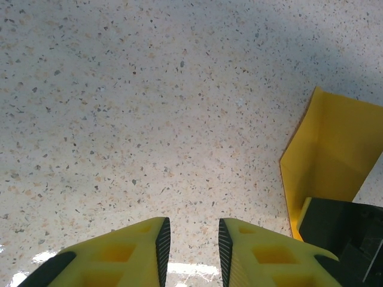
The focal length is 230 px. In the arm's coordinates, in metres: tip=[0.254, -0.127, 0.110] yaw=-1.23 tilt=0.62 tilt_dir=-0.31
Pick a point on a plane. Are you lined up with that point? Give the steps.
Plane: at (335, 155)
Spot straight below the gripper: (144, 187)
Gap right in the image ≈ 0.195 m
Gap up in the image ≈ 0.023 m
Image right, in the arm's axes = (cos(yaw), sin(yaw)) = (cos(-1.23), sin(-1.23)) = (0.334, -0.942)
Image up, in the arm's axes = (-sin(yaw), cos(yaw)) = (0.942, 0.334)
Move = gap right * image right + gap up * image up = 0.195 * (0.334, -0.942) + 0.023 * (0.942, 0.334) = (0.087, -0.176) m
New position = tip + move = (0.254, -0.127) + (0.087, -0.176) = (0.341, -0.303) m
Length of the move = sqrt(0.087^2 + (-0.176)^2) = 0.196 m
Lined up (within 0.02 m)? 0.196 >= 0.02, so no
